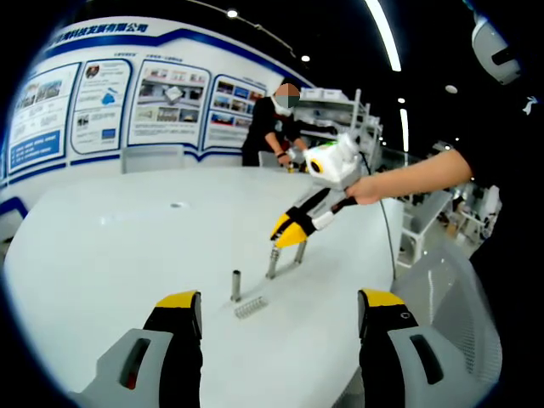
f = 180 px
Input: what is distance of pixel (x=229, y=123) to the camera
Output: 230.4cm.
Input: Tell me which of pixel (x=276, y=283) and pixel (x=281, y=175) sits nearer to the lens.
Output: Pixel (x=276, y=283).
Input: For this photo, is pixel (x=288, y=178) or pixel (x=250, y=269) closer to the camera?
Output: Pixel (x=250, y=269).
